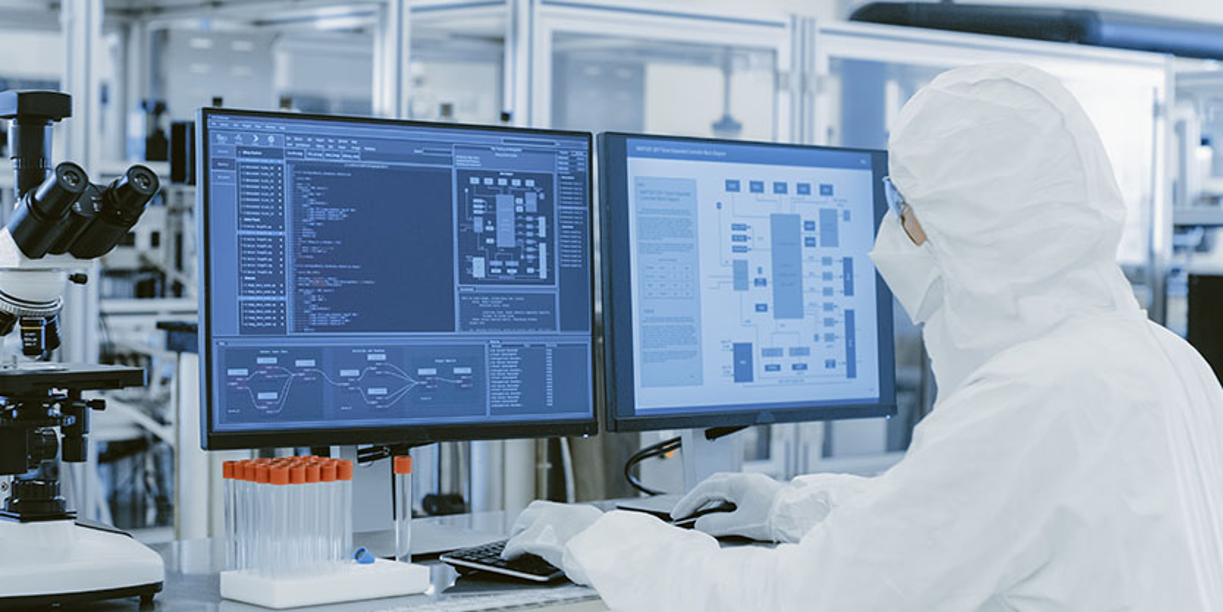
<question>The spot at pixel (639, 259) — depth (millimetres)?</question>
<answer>2718 millimetres</answer>
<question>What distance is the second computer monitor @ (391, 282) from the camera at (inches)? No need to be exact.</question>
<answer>100 inches</answer>
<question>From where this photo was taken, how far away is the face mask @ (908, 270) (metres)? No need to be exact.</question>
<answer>2.28 metres</answer>
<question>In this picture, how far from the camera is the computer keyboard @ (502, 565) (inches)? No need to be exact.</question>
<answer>95 inches</answer>
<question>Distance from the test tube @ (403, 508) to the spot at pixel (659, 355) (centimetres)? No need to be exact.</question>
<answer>42 centimetres</answer>
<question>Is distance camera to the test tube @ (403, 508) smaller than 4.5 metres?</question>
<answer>Yep</answer>
